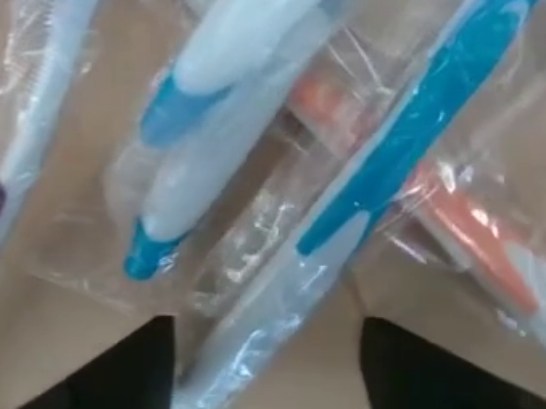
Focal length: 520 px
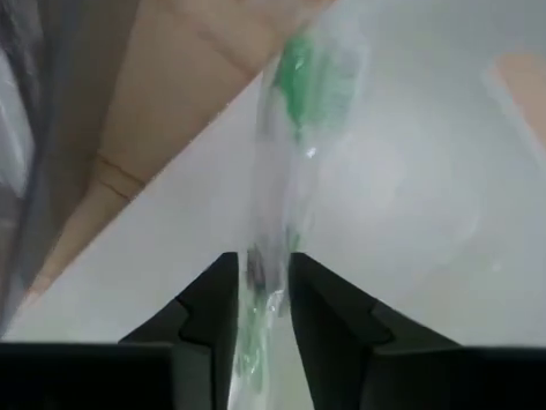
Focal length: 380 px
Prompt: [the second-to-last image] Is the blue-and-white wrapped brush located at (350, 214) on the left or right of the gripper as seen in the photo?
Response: right

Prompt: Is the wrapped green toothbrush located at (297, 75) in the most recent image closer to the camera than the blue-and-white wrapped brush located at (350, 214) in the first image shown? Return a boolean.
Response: false

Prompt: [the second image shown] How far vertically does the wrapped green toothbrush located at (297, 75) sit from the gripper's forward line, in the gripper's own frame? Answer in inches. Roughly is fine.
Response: up by 2 inches

